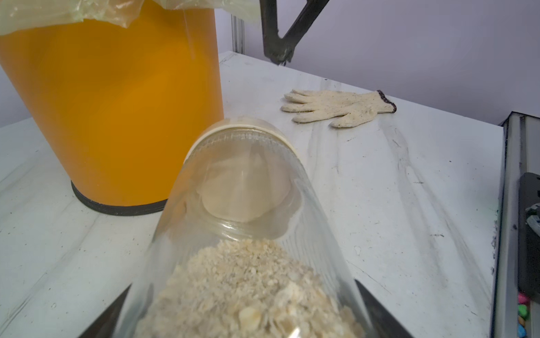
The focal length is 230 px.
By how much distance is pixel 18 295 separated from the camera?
0.197m

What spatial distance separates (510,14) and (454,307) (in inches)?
19.16

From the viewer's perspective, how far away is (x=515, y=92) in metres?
0.485

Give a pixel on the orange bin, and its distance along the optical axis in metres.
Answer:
(123, 110), 0.194 metres

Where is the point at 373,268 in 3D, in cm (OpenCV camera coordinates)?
(10.2, 9.3, 24.5)

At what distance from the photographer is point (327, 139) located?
1.338 feet

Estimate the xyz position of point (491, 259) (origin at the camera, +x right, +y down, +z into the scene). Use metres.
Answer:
(0.225, 0.086, 0.263)

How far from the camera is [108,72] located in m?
0.171

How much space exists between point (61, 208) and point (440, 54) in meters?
0.710

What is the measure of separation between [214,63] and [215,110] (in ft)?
0.168

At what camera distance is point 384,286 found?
233 millimetres

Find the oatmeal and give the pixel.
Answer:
(245, 301)

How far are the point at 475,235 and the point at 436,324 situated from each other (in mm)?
125

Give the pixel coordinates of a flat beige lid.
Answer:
[241,123]

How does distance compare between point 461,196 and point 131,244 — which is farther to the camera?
point 461,196

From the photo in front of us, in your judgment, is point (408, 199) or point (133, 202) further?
point (408, 199)

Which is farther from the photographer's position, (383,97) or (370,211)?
(383,97)

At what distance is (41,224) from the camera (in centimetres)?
24.9

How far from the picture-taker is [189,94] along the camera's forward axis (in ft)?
0.749

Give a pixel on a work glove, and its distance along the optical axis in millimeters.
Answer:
(337, 106), 479 millimeters

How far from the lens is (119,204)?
25.9 cm
